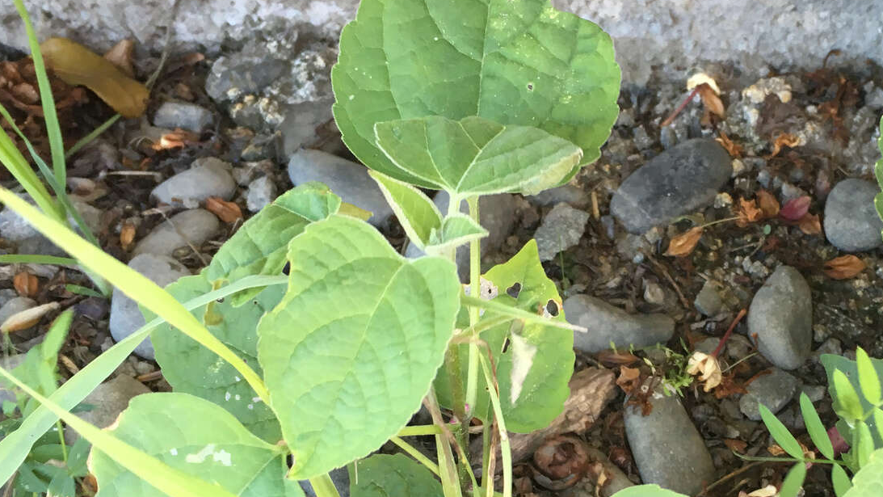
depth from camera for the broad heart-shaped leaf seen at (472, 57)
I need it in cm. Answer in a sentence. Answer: Along the camera's viewing axis, the broad heart-shaped leaf seen at (472, 57) is 34.1 cm out.
